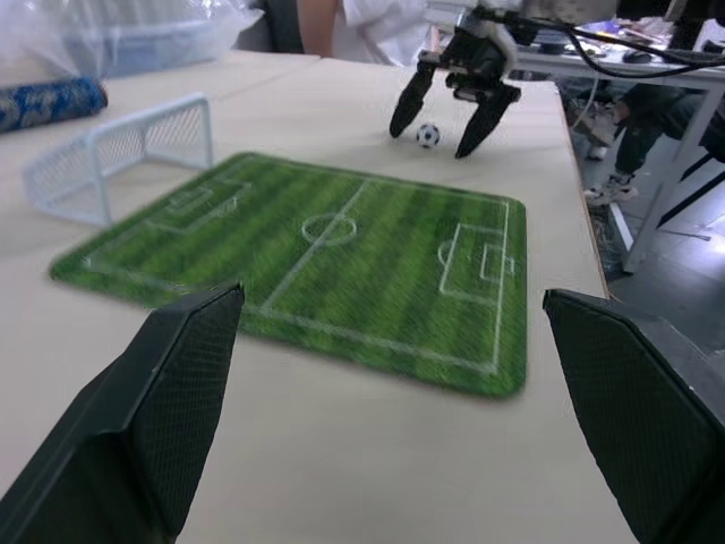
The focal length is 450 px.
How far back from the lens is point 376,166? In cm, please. 37 cm.
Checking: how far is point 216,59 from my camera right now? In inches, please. 28 in.
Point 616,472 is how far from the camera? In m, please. 0.07 m.
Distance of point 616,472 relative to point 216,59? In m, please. 0.80 m.
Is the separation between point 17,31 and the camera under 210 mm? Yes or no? No.
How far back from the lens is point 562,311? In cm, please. 10 cm.
